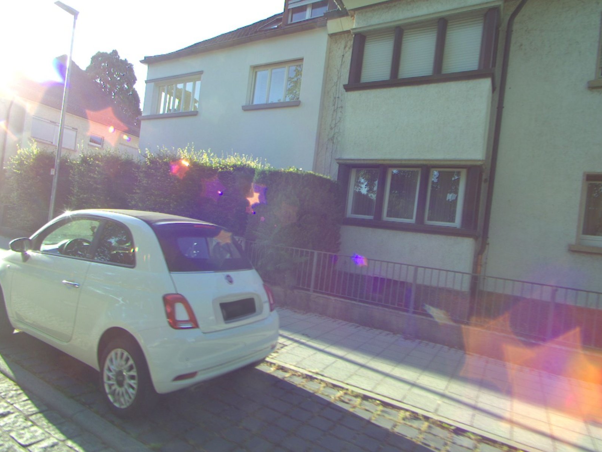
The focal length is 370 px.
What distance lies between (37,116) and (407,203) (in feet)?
76.3

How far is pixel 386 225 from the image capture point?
8331mm

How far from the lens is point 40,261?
11.6ft

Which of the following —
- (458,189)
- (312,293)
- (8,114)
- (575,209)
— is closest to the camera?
(312,293)

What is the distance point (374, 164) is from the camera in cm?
868

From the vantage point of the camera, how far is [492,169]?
8099 millimetres

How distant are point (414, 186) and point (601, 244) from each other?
147 inches

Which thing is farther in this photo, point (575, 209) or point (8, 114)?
point (8, 114)

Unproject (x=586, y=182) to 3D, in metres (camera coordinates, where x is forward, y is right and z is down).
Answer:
(7.43, 5.53, -0.82)

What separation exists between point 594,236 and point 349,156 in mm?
5172

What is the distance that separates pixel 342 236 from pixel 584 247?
15.5ft

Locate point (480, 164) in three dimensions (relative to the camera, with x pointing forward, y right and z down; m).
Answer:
(7.54, 3.56, -1.17)

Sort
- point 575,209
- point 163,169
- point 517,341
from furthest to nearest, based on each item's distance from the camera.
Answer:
point 163,169, point 575,209, point 517,341

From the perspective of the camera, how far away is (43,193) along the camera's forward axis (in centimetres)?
1227

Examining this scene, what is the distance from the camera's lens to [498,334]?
5385mm

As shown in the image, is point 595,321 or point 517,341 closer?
point 517,341

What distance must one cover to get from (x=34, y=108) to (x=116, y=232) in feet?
80.7

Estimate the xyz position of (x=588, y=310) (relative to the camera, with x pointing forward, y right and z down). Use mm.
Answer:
(7226, 5462, 1551)

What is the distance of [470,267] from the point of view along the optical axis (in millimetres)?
7606

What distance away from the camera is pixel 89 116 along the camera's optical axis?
80.8ft

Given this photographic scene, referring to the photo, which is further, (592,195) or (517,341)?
(592,195)

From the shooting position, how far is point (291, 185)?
7.36m

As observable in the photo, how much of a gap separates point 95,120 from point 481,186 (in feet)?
82.4
